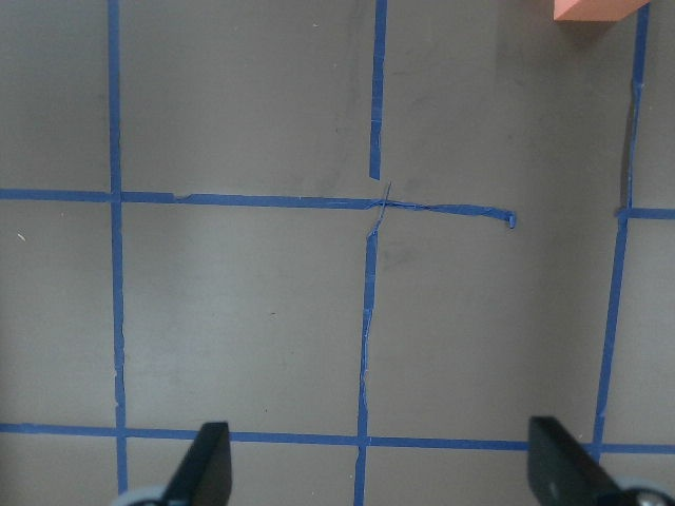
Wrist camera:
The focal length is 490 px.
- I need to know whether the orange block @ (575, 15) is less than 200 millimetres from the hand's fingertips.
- no
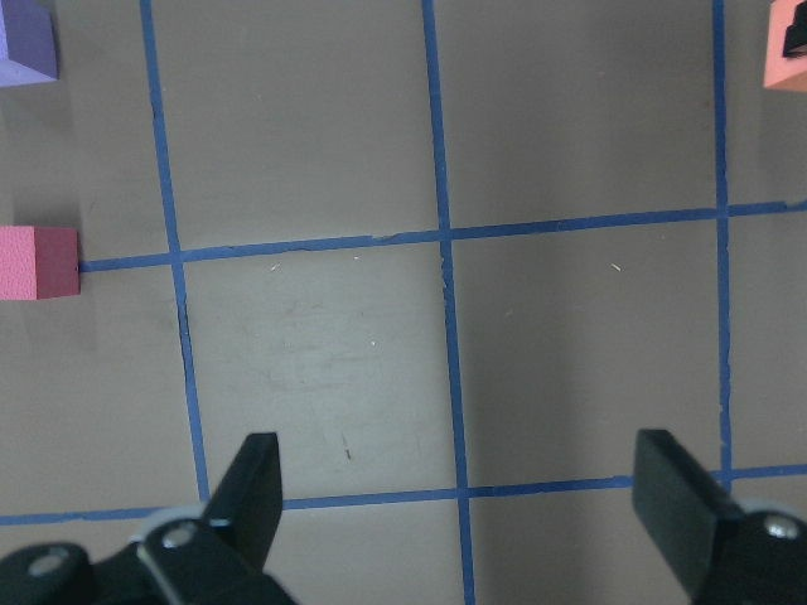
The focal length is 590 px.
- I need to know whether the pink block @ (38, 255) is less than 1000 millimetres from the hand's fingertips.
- yes
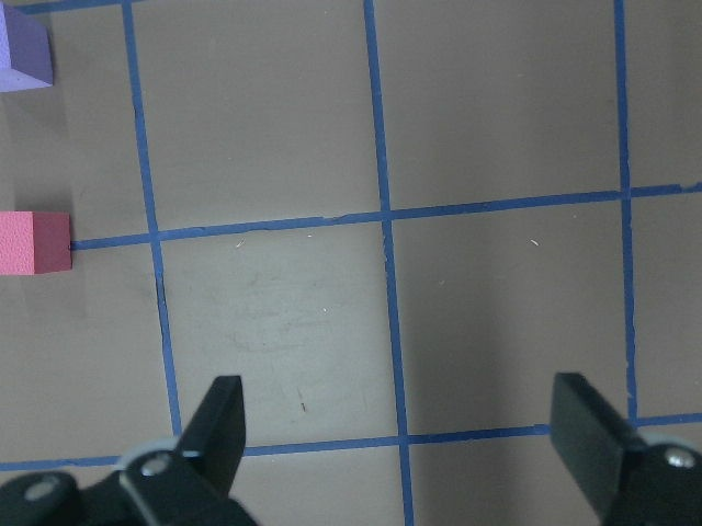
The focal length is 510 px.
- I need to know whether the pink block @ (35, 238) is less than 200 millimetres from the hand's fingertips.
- no
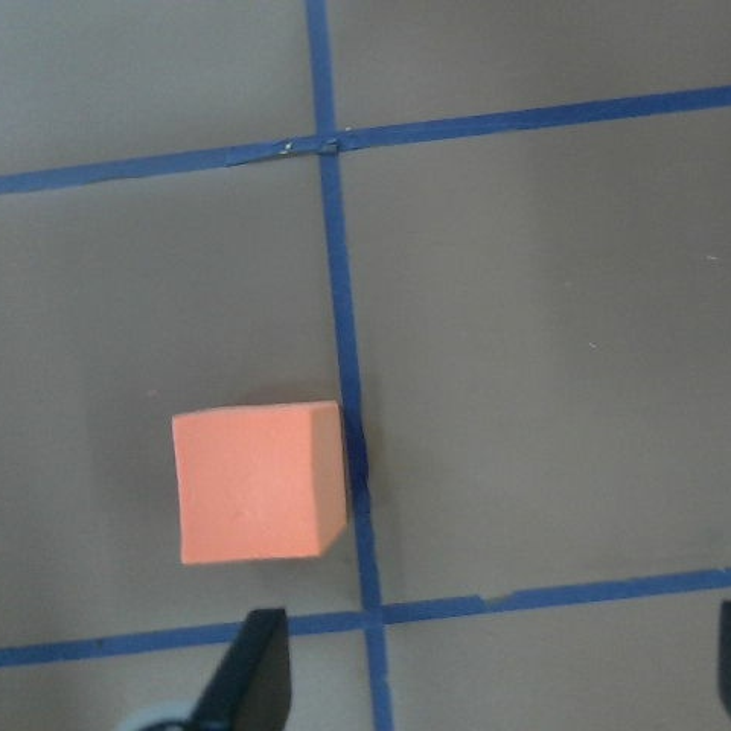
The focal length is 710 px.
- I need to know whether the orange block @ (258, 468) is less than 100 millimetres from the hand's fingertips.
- no
